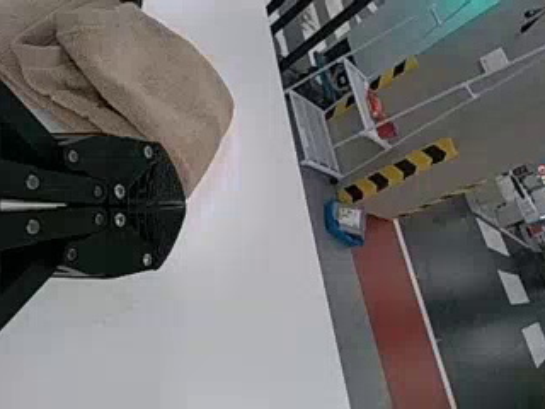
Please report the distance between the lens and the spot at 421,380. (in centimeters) ~235 cm
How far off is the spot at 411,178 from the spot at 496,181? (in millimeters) ~5060 mm
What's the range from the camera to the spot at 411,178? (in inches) ~91 in
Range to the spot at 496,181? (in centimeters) ~626 cm
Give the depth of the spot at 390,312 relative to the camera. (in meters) ~2.40 m
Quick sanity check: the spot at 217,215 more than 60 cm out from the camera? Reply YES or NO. NO
